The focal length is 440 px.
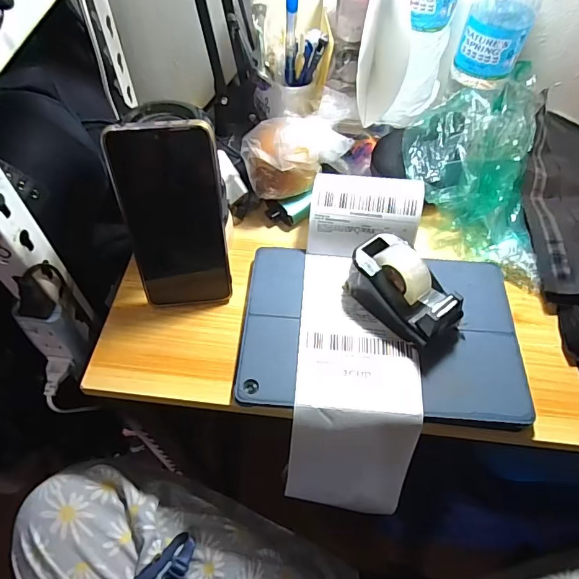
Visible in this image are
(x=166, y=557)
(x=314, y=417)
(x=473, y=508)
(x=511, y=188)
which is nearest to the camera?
(x=314, y=417)

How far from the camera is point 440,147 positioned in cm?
46.2

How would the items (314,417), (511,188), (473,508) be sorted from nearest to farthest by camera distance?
(314,417) < (511,188) < (473,508)

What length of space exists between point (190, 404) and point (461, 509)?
613 millimetres

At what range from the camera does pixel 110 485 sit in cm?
39.7

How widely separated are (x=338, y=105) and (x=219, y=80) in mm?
127

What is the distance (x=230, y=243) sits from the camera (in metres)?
0.457

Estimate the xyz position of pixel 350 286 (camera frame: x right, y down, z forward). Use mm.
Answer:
(56, -3, 405)

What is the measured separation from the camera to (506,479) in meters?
0.713

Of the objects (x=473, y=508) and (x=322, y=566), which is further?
(x=473, y=508)

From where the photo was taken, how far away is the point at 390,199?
1.336ft

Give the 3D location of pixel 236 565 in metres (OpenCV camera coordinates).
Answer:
(-0.049, 0.253, 0.403)

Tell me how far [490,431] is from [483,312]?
0.104 m

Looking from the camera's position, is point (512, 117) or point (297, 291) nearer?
point (297, 291)

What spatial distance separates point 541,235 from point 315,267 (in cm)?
22.4

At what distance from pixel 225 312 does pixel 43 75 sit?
282 mm

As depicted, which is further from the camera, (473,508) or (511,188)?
(473,508)

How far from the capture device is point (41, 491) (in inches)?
15.24

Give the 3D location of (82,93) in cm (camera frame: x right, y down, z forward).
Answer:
(-21.1, -20.0, 44.8)

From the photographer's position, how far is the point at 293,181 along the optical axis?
0.449 meters

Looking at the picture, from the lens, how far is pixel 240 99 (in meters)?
0.498

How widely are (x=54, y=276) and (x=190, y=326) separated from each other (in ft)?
0.413

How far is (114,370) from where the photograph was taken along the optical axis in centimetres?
37.4
